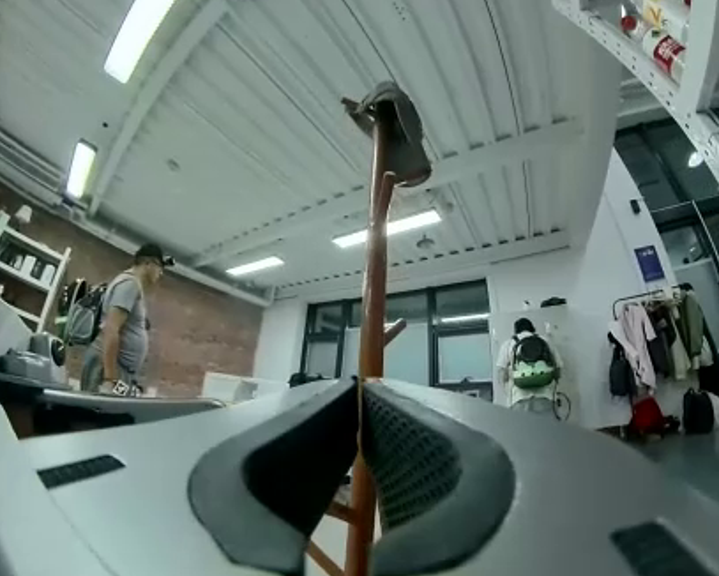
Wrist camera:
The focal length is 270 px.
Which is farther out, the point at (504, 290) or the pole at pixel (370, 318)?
point at (504, 290)
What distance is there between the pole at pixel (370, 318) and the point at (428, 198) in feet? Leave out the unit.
8.6
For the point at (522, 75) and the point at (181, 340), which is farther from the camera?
point at (181, 340)
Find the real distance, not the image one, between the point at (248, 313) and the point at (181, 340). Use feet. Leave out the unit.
5.1
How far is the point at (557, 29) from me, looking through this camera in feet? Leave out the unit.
3.1
